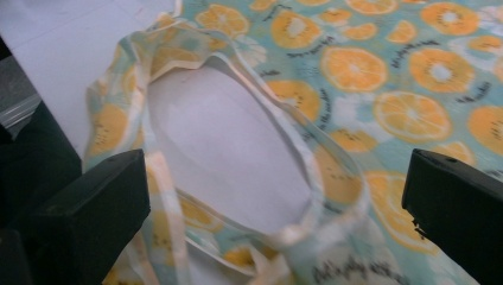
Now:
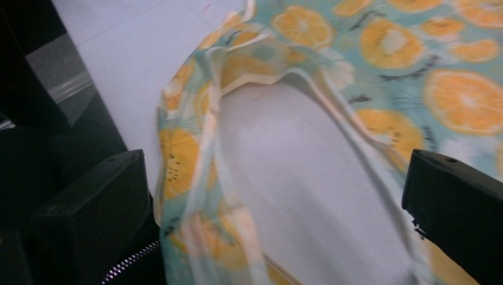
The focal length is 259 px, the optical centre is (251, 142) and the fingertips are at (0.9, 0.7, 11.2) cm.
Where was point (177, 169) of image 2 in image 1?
[105, 135]
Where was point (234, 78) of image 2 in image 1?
[163, 65]
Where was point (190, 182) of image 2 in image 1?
[117, 144]
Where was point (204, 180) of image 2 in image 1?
[130, 142]
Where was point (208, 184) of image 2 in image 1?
[133, 145]
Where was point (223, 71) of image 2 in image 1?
[153, 61]
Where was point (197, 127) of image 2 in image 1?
[125, 102]
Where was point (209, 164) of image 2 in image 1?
[136, 131]
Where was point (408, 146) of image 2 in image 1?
[309, 105]
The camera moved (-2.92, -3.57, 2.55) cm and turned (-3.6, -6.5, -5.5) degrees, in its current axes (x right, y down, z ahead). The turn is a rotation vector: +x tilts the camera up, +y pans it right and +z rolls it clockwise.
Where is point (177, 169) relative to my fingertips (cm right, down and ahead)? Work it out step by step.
Same point in image 1: (105, 135)
Lens distortion: small
Without the rotation = (105, 135) rotated by (3.6, 6.5, 5.5) degrees = (143, 108)
Shift in y = 108 - 169 = -61 px
Pixels from centre = 108 - 142 = -34 px
Depth = (focal length × move down - pixels from centre × move ahead) / shift = (259 × (-3.57) - (-34) × 2.55) / (-61) = (-924.63 - (-86.7)) / (-61) = -837.93 / (-61) = 13.7 cm
Right of the camera = (x - centre x) × depth / focal length = (177 - 251) × 13.7 / 259 = -3.9 cm
Down from the camera = (y - centre y) × depth / focal length = (169 - 142) × 13.7 / 259 = 1.4 cm
From the fingertips = (right, down, depth) - fingertips = (-3.9, 1.4, 13.7) - (0.9, 0.7, 11.2) = (-4.8, 0.7, 2.5) cm
Between the fingers? no
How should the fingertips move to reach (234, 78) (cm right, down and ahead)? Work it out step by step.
Same point in image 1: (163, 65)
Lens distortion: small
Without the rotation = (163, 65) rotated by (3.6, 6.5, 5.5) degrees = (202, 43)
Shift in y = 43 - 78 = -35 px
Pixels from centre = 43 - 142 = -99 px
Depth = (focal length × move down - pixels from centre × move ahead) / shift = (259 × (-3.57) - (-99) × 2.55) / (-35) = (-924.63 - (-252.45)) / (-35) = -672.18 / (-35) = 19.2 cm
Right of the camera = (x - centre x) × depth / focal length = (234 - 251) × 19.2 / 259 = -1.3 cm
Down from the camera = (y - centre y) × depth / focal length = (78 - 142) × 19.2 / 259 = -4.7 cm
From the fingertips = (right, down, depth) - fingertips = (-1.3, -4.7, 19.2) - (0.9, 0.7, 11.2) = (-2.2, -5.4, 8.0) cm
Between the fingers? no
